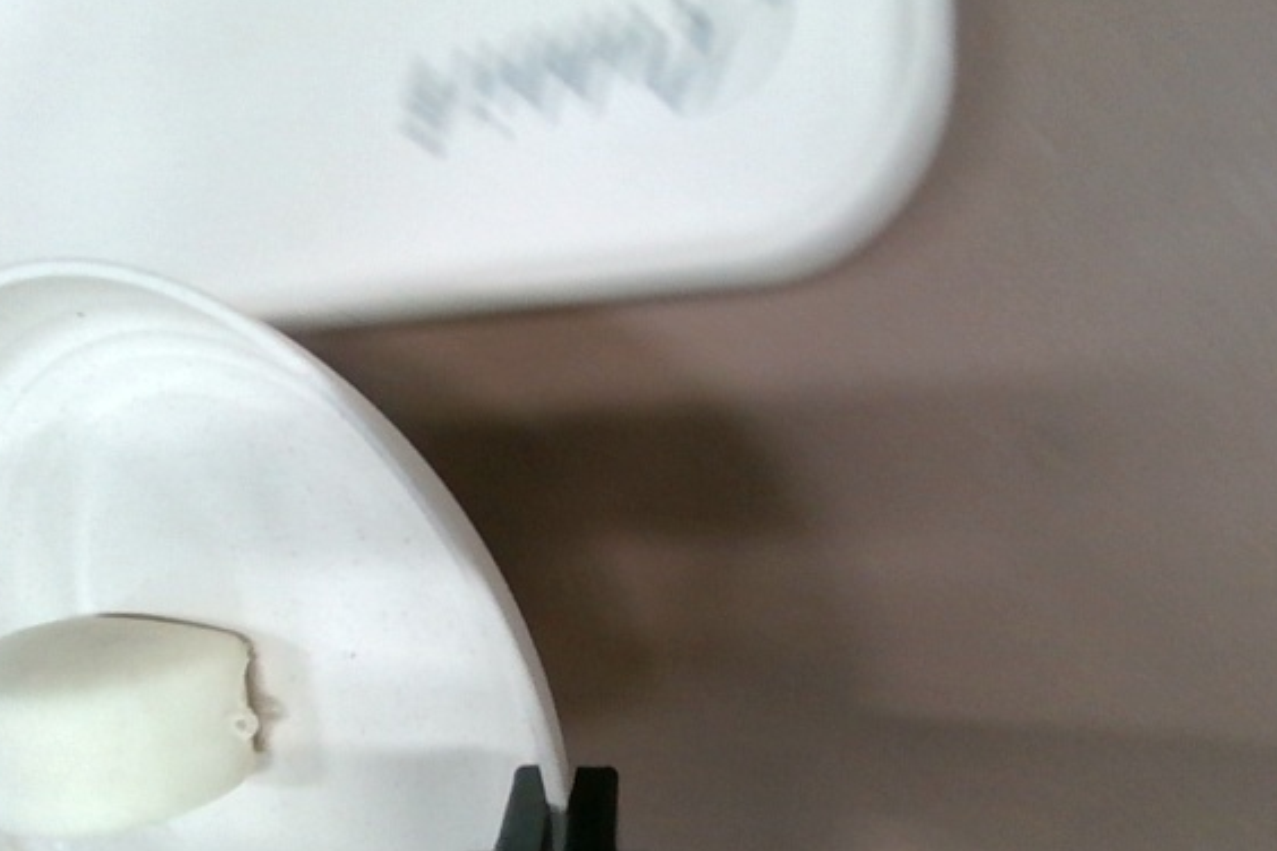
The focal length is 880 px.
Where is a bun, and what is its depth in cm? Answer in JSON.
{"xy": [109, 720], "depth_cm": 17.5}
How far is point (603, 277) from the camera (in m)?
0.176
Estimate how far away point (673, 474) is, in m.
0.188
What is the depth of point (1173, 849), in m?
0.159
